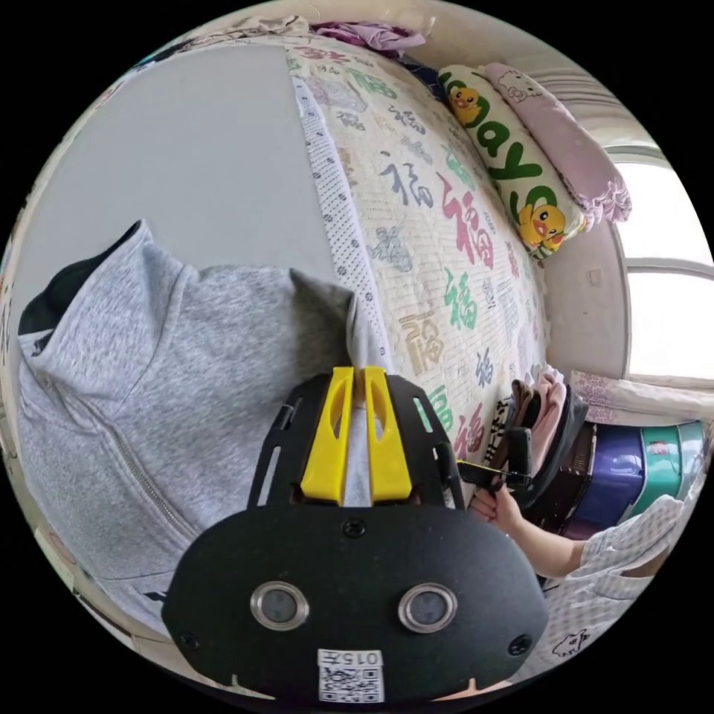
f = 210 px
**Question:** What's the camera depth reading for the bed @ (446, 245)? Report lengths in inches.
**Answer:** 12.2 inches

**Question:** How much further from the camera does the point at (406, 198) appear to be than the point at (213, 262)? Report lengths in inches.
**Answer:** 4.9 inches

**Question:** Depth reading at the point at (498, 405)? Report lengths in inches.
**Answer:** 17.0 inches

**Question:** Depth of the point at (178, 328) from the viewer? Report lengths in inches.
**Answer:** 4.6 inches

**Question:** What's the camera's distance to the point at (207, 448)? Report lengths in inches.
**Answer:** 5.3 inches

**Question:** From the camera, how far is the point at (262, 384)? Report lengths in inches.
**Answer:** 6.3 inches

**Question:** If I'm looking through this camera, how far away is the point at (189, 373)? Report lengths in inches.
**Answer:** 5.0 inches

**Question:** What's the straight distance from the bed @ (446, 245) over to the point at (262, 384)? Report lengths in inches.
**Answer:** 13.9 inches

